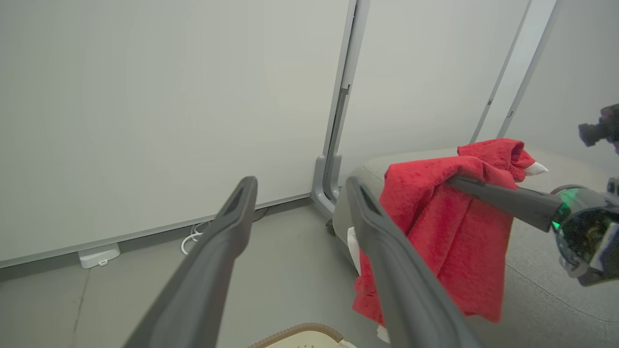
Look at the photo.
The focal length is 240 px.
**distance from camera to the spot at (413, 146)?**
Roughly 116.9 centimetres.

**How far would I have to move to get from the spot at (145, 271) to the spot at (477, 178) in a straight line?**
Looks like 77.7 centimetres.

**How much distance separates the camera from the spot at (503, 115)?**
I'd say 129.5 centimetres.

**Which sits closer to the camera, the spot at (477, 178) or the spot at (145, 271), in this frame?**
Pretty sure it's the spot at (477, 178).

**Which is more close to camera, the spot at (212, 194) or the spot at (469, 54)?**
The spot at (212, 194) is nearer.

